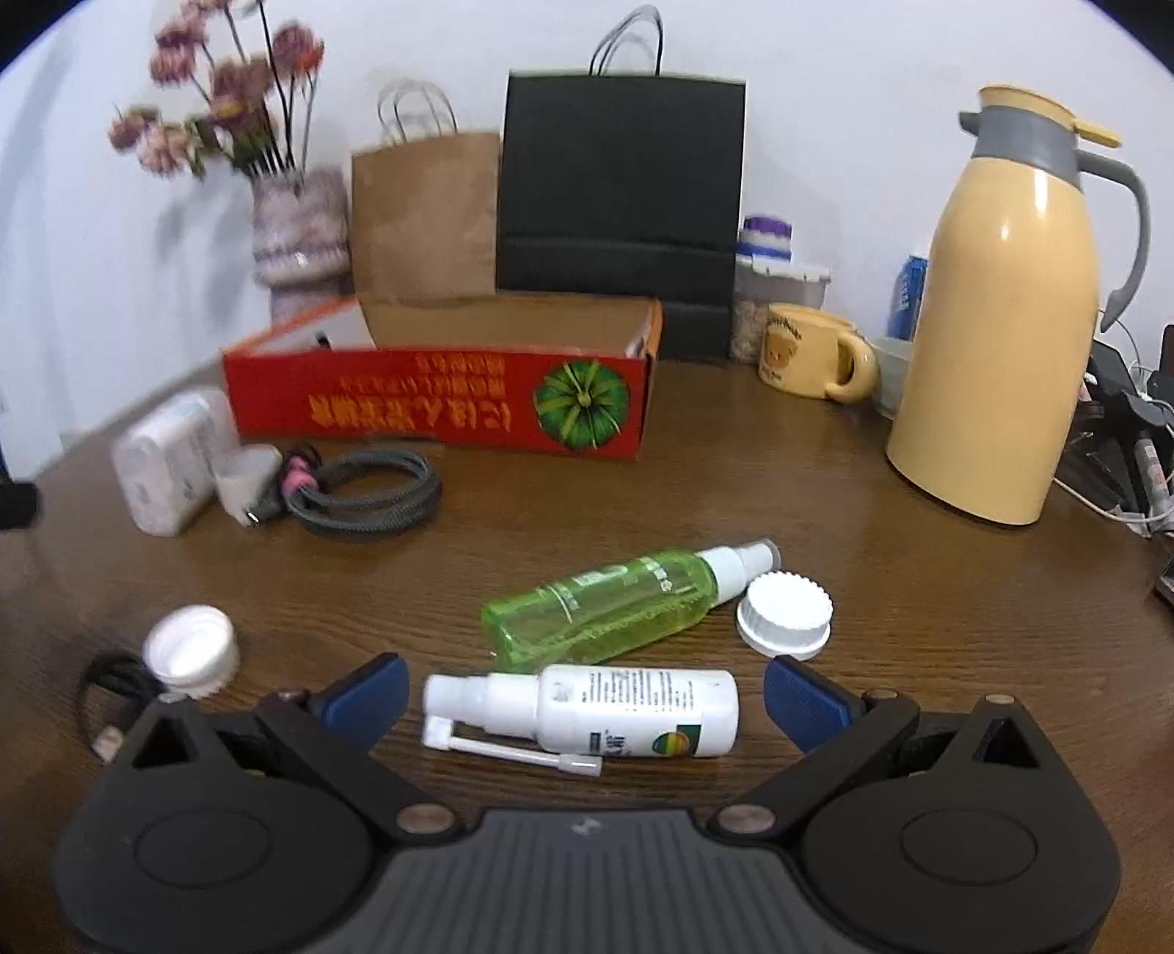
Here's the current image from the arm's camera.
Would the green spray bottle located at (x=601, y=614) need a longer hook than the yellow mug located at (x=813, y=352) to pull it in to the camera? No
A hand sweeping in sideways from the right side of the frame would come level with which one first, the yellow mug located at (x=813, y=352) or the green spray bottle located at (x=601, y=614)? The yellow mug
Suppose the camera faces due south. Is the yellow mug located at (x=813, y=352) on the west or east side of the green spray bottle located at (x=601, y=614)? West
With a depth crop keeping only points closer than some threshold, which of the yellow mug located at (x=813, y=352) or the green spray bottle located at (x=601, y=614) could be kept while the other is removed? The green spray bottle
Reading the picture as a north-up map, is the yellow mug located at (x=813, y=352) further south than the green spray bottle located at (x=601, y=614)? No
